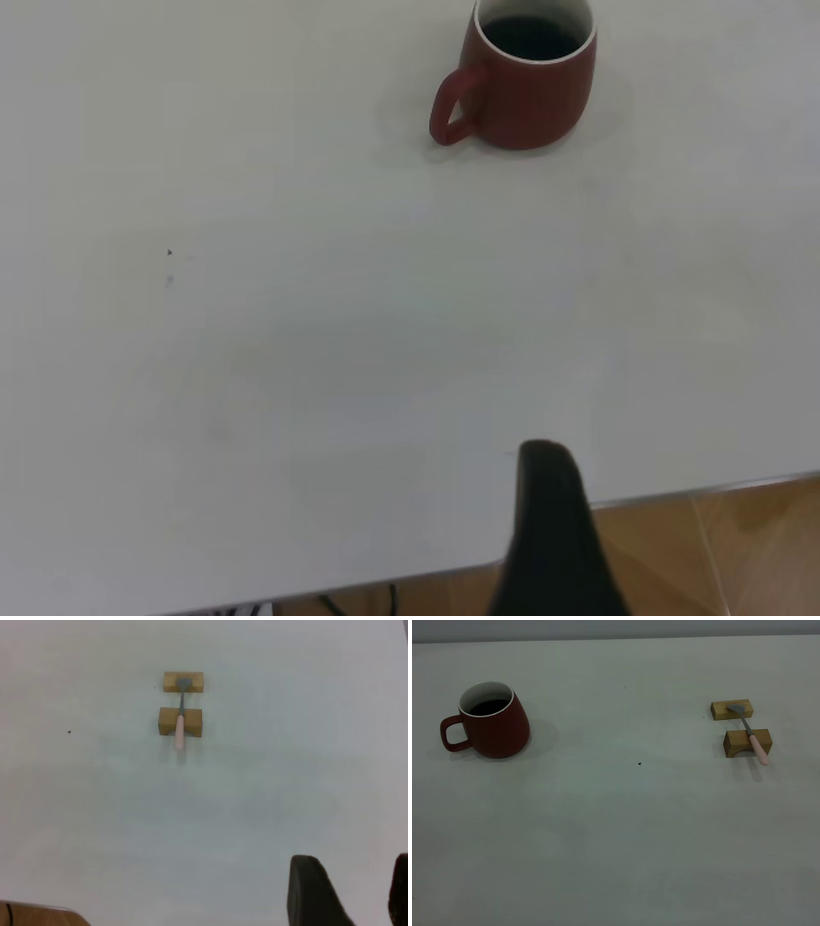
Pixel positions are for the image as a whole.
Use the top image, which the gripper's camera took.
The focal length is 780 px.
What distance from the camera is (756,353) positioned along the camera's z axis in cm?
51.0

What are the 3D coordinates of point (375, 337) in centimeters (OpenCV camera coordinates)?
(-2.8, 1.3, 51.6)

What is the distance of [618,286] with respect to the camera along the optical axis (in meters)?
0.532

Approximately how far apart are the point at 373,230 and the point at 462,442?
6.46 inches

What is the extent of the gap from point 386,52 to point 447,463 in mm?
331

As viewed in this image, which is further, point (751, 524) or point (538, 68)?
point (751, 524)

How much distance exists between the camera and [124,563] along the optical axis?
0.457 m

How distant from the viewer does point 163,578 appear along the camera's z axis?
1.486 ft

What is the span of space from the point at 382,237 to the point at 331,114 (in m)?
0.115

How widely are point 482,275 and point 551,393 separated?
0.095 m

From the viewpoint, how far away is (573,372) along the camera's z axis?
0.505m

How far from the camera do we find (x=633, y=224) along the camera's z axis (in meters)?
0.552

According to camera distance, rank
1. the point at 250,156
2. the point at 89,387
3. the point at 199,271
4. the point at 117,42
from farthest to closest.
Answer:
the point at 117,42, the point at 250,156, the point at 199,271, the point at 89,387

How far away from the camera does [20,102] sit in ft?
1.968

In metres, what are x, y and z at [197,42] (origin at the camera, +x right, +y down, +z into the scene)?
(-0.175, -0.218, 0.625)

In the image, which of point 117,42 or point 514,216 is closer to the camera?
point 514,216

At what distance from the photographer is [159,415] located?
1.622 ft
